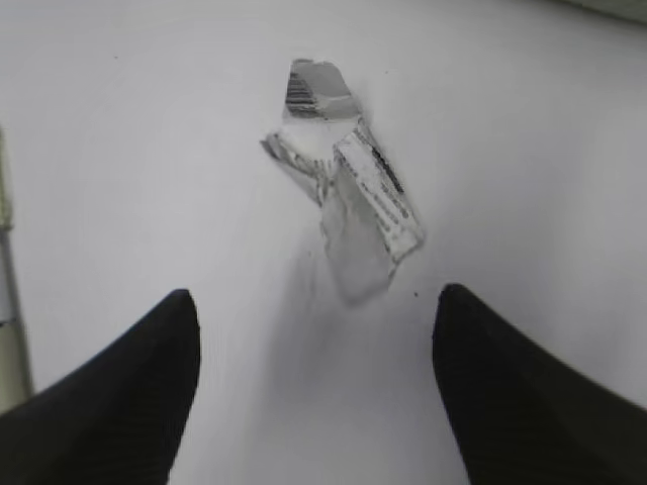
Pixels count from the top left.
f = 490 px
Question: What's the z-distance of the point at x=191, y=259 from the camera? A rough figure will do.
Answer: Approximately 172 mm.

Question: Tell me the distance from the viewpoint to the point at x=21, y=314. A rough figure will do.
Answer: Approximately 170 mm.

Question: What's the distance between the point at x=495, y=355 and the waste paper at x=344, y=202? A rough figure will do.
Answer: Approximately 95 mm.

